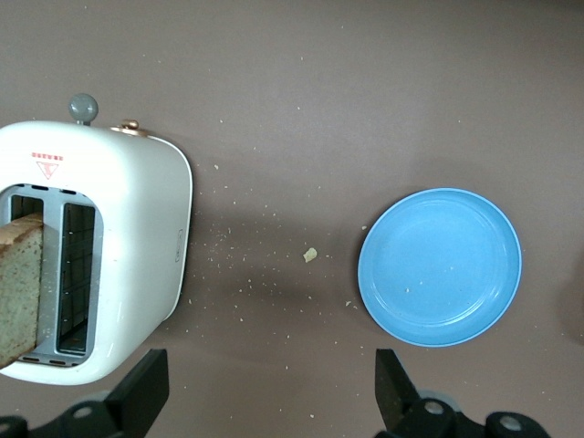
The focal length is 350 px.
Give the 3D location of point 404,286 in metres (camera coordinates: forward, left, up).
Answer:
(0.448, -0.139, -0.081)

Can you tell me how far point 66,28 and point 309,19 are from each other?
28.4 centimetres

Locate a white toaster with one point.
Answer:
[91,265]

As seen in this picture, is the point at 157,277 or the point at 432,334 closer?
the point at 157,277

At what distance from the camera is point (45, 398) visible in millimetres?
479

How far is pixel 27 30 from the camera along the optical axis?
409 mm

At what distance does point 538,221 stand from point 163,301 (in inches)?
18.24

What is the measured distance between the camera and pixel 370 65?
0.416 meters

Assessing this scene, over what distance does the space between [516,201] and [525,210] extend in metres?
0.016

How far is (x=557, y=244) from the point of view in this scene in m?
0.447

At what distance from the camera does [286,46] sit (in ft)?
1.352

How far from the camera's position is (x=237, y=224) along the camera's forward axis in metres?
0.442

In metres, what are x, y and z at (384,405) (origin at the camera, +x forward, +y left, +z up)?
(0.133, -0.034, -0.069)

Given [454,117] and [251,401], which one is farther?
[251,401]

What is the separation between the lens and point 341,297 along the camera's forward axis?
456mm

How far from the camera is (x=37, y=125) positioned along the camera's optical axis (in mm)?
275

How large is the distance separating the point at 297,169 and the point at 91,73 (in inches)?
10.62

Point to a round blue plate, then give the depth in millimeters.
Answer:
[439,266], 445 millimeters

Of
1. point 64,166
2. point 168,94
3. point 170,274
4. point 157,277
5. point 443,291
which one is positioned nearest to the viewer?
point 64,166
